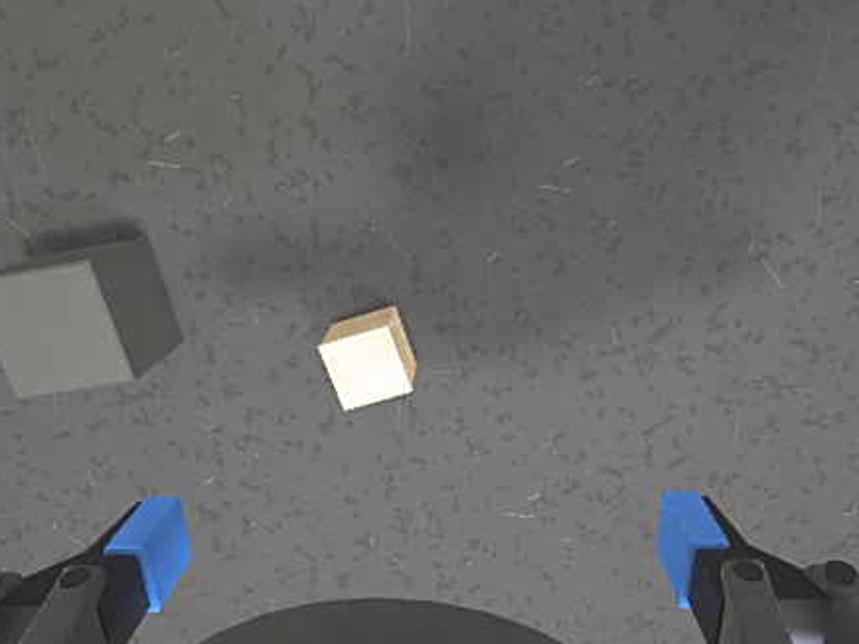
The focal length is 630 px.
My fingers need to get to the cube located at (x=78, y=317). Left or right, up or down, forward or back, by how much each? Give it in centimetres. Leave out the unit. Positive means left and up and forward. (+12.4, +1.3, +9.7)
Where does the cube located at (x=368, y=358) sit laterally compared with the fingertips? Give it in centimetres. Leave out the unit. Positive means left. +2.8
distance gripper fingertips→the spot at (x=243, y=44)? Give it in centimetres. Leave out the unit. 19.0
